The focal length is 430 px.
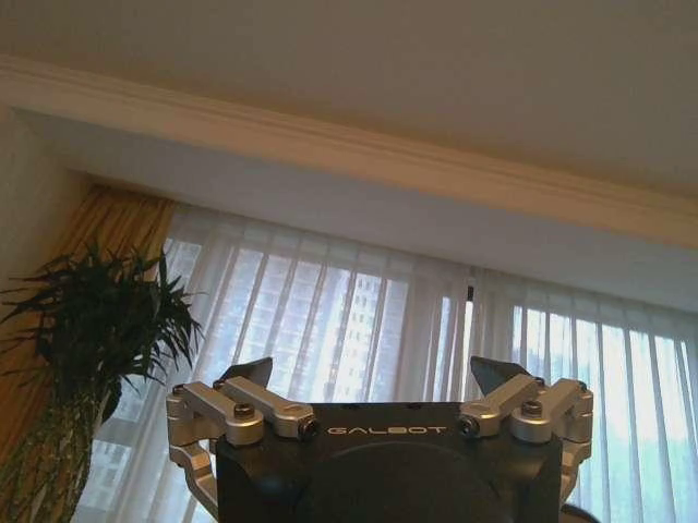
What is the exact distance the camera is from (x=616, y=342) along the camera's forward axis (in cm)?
260.4

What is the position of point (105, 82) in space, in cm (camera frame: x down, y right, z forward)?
(-82.0, -108.5, 191.2)

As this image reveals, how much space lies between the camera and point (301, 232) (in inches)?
106.97

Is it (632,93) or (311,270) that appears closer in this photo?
(632,93)

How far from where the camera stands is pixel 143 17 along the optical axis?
158.9cm

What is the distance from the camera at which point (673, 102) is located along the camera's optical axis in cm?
147.5

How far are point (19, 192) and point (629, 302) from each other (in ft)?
11.443

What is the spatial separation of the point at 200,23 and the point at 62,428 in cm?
155.5

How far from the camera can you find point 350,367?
2434mm

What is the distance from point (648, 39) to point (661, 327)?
2036 millimetres

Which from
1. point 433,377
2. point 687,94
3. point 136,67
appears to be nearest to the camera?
point 687,94

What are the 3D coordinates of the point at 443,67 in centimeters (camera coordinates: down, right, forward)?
(-71.2, 34.2, 153.2)

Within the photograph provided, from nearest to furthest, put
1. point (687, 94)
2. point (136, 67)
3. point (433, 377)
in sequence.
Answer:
point (687, 94) → point (136, 67) → point (433, 377)

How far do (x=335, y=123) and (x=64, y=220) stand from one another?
1.638 m

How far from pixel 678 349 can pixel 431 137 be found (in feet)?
6.952

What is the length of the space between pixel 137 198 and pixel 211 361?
1.057 metres

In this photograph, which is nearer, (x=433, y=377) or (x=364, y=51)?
(x=364, y=51)

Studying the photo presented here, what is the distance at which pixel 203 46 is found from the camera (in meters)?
1.662

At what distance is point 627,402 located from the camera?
246.3 centimetres

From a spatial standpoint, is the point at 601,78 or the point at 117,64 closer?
the point at 601,78

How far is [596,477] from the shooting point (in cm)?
230.2

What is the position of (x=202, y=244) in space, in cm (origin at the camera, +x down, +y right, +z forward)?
(-12.9, -89.9, 265.1)

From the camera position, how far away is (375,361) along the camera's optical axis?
8.079 feet
